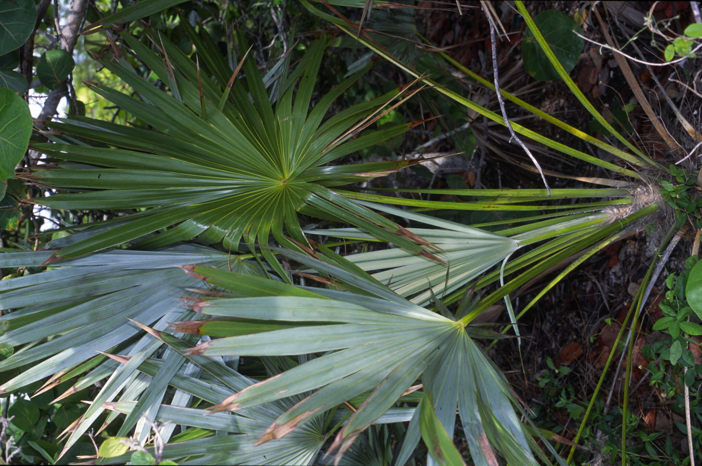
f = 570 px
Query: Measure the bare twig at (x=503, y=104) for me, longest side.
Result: Probably 314 millimeters.
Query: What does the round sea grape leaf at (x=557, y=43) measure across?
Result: Something like 138 millimeters.
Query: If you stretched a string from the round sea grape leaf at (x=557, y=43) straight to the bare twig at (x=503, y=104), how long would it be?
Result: I'd say 465 millimeters.
